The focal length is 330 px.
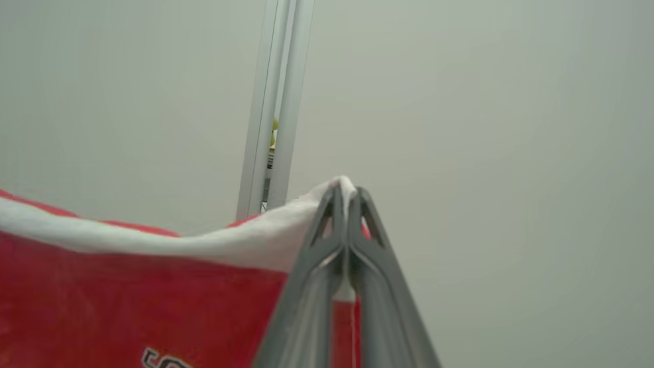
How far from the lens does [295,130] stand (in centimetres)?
54.9

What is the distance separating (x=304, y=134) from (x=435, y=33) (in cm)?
27.7

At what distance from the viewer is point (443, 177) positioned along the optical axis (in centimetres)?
51.8

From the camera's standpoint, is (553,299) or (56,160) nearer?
(553,299)

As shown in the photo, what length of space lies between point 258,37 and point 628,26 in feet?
2.047

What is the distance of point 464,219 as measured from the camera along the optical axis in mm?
512

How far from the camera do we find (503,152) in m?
0.507

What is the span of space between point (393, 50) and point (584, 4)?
329 mm

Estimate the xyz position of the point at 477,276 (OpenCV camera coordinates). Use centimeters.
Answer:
(24.2, 14.9, 50.7)

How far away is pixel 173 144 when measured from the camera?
56.4 centimetres

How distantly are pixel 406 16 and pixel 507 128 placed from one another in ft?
0.826

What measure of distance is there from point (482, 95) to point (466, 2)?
162mm

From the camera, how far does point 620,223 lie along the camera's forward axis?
482 millimetres

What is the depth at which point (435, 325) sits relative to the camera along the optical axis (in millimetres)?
509

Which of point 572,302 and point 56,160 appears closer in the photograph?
point 572,302

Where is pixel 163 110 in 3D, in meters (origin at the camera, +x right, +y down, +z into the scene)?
(-0.278, -0.126, 0.568)

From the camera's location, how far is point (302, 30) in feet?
1.809

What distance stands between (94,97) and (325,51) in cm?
40.8

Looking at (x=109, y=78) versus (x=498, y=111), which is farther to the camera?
(x=109, y=78)

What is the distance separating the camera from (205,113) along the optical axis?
0.561m

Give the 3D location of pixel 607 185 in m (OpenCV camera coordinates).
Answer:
(0.455, 0.002, 0.486)
